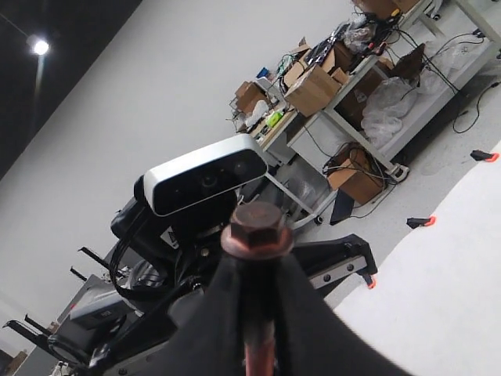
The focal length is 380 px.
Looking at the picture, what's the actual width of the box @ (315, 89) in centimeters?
31 centimeters
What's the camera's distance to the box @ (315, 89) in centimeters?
237 centimeters
